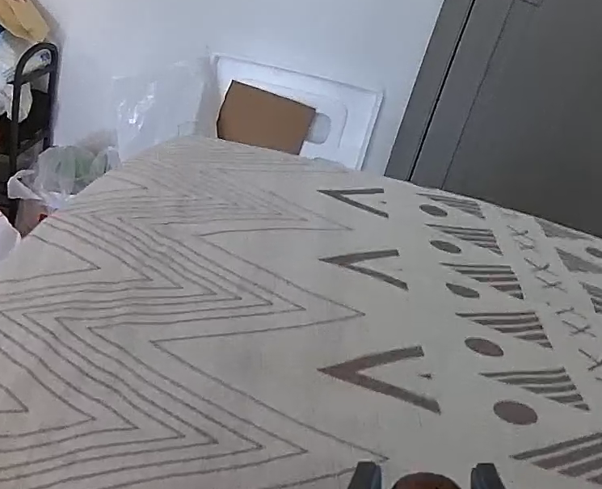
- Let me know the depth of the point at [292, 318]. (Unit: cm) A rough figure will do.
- Roughly 24 centimeters from the viewpoint.
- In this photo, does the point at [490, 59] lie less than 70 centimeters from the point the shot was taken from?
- No
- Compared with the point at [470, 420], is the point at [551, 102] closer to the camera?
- No
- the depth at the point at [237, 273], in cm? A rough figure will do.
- About 26 centimeters.
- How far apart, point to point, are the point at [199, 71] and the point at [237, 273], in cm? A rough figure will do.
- Around 126 centimeters.
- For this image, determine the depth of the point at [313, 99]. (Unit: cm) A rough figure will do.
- 155 centimeters, roughly.
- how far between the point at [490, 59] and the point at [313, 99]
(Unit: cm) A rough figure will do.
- I'd say 47 centimeters.
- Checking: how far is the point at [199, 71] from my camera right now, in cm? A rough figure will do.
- I'd estimate 142 centimeters.
